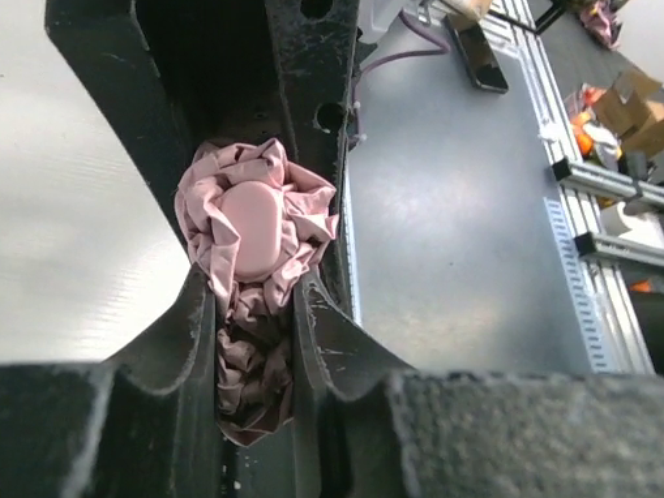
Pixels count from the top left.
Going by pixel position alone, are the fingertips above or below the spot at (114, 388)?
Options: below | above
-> above
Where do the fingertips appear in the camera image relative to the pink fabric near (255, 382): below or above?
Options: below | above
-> above
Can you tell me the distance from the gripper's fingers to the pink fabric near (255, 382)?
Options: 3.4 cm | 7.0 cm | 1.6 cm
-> 3.4 cm
